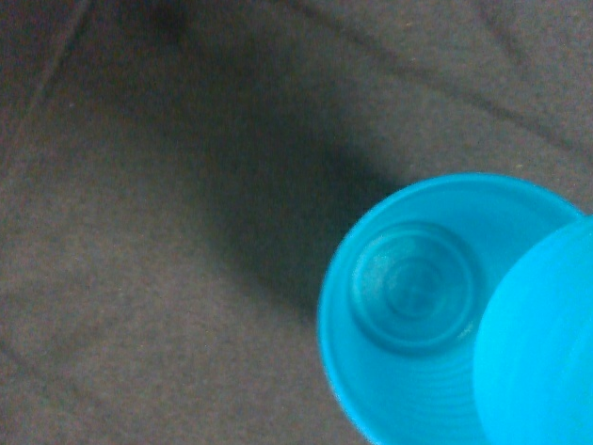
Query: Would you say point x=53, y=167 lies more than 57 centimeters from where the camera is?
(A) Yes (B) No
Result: B
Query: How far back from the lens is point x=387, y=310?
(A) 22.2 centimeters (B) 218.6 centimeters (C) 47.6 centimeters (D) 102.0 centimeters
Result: A
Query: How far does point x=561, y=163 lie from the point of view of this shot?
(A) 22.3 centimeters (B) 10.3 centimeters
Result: A
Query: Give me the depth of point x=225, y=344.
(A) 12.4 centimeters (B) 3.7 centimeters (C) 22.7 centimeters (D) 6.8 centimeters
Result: C
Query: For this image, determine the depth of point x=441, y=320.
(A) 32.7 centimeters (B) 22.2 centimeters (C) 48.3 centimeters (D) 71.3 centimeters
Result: B
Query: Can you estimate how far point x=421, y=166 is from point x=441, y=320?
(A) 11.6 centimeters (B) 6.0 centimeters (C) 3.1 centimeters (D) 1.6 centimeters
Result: B
